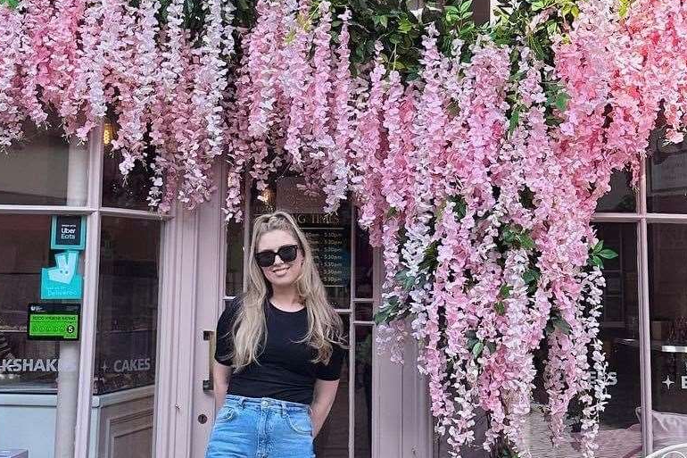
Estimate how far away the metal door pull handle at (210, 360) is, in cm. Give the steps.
Edges: (208, 329), (207, 394)
Actual span ≈ 27.7 cm
Span in pixels = √((208 - 207)² + (394 - 329)²) = 65 px
Focal length ≈ 1000 px
Depth = focal length × actual span / span in pixels = 1000 × 27.7 / 65 = 426.2 cm
